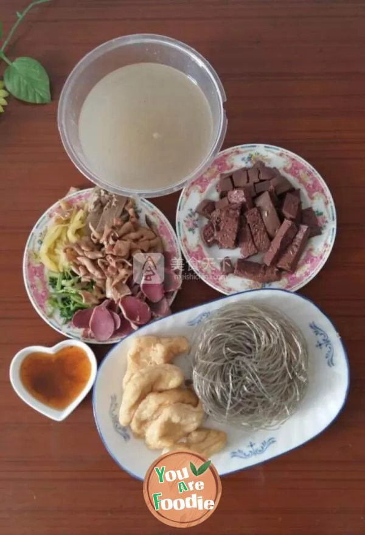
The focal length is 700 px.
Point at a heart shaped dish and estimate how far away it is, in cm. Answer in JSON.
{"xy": [54, 377], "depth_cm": 81.5}
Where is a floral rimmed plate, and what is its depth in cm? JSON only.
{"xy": [209, 190], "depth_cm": 82.3}
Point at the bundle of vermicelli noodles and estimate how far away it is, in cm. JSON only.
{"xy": [250, 366], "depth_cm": 76.0}
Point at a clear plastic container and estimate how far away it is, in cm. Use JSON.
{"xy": [127, 57], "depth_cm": 78.2}
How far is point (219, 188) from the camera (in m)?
0.813
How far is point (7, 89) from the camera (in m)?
0.831
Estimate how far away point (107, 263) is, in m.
0.802
